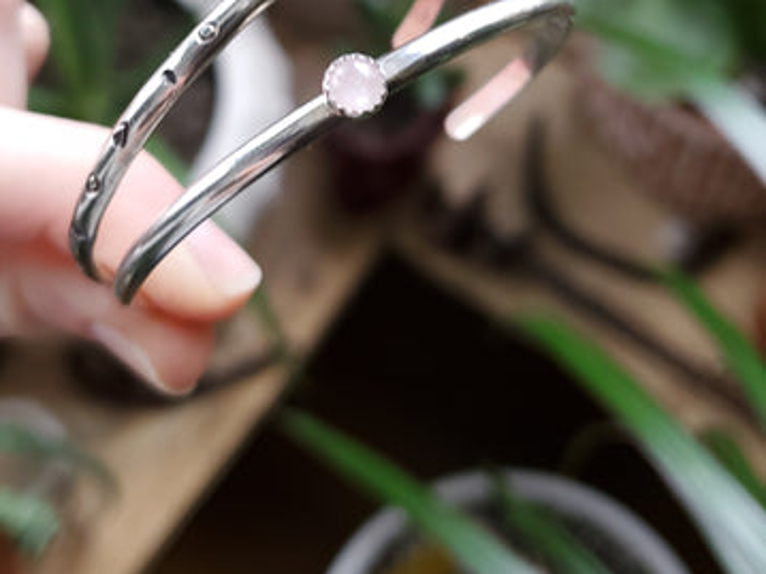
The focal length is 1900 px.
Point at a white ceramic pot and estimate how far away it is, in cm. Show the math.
Position in the image: (532, 491)
Edges: (327, 572), (677, 560)
Apparent span = √((677 − 327)² + (572 − 560)²) = 350 px
True span ≈ 12.5 cm
Depth = focal length × true span / apparent span = 1900 × 12.5 / 350 = 67.9 cm
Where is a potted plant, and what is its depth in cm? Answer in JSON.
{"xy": [118, 20], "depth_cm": 71.8}
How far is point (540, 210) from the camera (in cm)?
73.7
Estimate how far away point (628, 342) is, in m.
0.706
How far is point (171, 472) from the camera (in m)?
0.692
